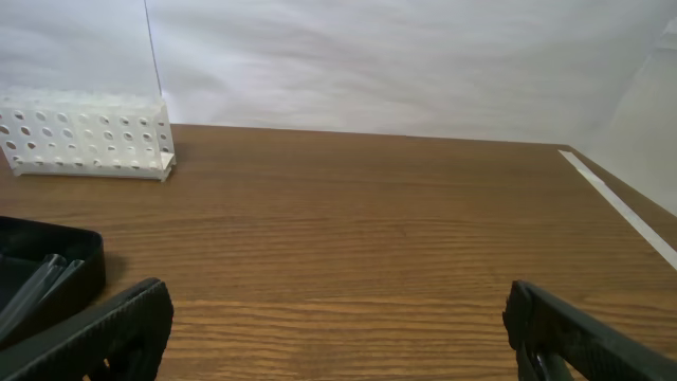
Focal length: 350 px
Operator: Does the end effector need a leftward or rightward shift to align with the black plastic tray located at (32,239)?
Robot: left
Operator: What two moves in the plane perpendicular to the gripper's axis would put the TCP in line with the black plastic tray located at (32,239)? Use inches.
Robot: 11.1 to the left, then 4.4 down
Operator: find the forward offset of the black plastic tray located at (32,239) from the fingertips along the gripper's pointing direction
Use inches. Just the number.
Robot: 7.0
